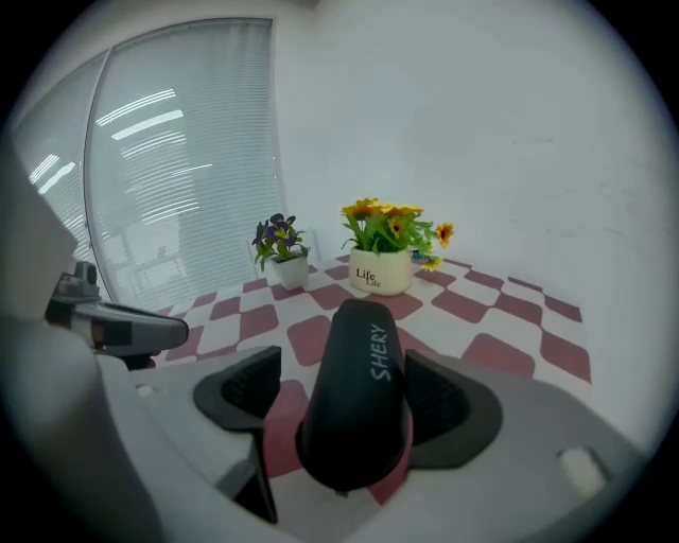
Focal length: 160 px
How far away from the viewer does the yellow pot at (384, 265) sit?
0.256 m.
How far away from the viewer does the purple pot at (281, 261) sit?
0.308 m.
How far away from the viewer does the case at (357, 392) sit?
0.076 m.
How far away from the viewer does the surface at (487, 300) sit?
0.212 m.
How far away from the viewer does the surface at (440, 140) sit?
0.309 m.
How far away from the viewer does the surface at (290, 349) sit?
0.183 m.
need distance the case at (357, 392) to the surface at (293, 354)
0.122 m.
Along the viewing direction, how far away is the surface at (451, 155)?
0.304 m.
